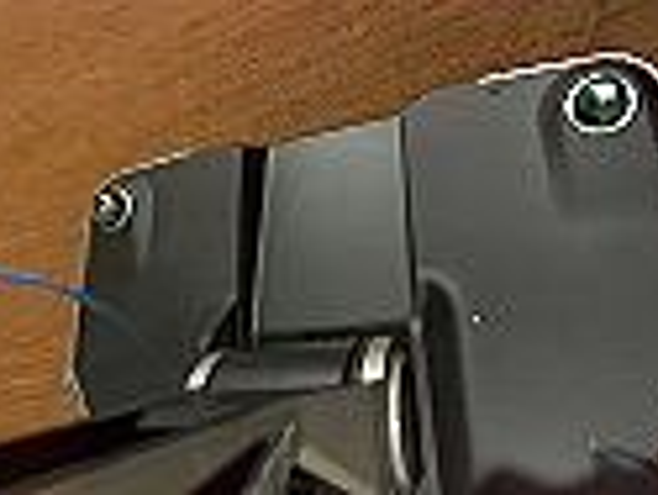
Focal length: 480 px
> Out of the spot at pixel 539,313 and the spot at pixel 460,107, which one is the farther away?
the spot at pixel 460,107
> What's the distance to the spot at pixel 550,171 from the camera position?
approximately 40.8 cm
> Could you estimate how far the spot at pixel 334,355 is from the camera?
approximately 36.4 cm
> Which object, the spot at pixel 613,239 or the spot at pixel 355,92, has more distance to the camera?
the spot at pixel 355,92
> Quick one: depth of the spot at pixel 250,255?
approximately 53.4 cm
